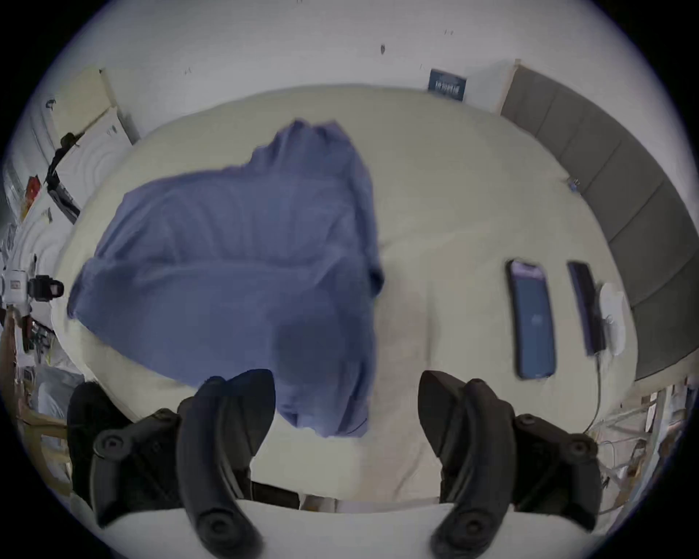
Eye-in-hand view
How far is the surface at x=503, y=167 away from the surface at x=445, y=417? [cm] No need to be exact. ~48 centimetres
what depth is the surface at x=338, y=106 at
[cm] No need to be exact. ~44 centimetres
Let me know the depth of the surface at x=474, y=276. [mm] ~213 millimetres
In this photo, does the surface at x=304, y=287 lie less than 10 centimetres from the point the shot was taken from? No
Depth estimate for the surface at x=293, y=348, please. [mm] ~191 millimetres
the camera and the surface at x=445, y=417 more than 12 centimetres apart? No
